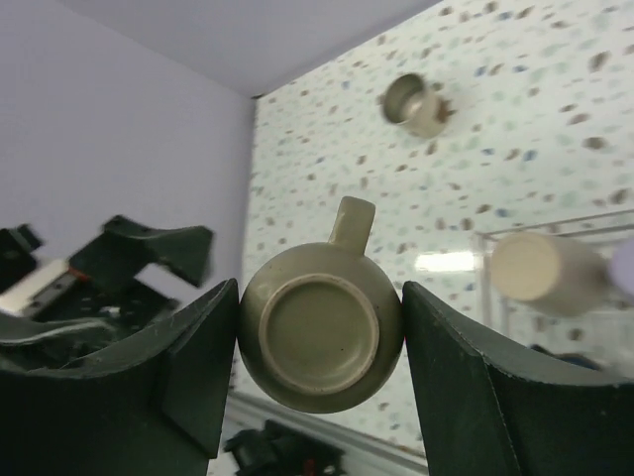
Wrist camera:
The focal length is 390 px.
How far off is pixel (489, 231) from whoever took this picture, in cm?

52.8 cm, roughly.

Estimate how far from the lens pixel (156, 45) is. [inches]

Somewhere near 32.5 in.

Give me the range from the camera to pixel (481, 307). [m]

0.521 m, roughly.

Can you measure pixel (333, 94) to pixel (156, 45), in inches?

About 15.8 in apart.

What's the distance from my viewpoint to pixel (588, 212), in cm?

It's about 45.0 cm away.

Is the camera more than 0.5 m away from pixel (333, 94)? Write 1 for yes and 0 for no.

1

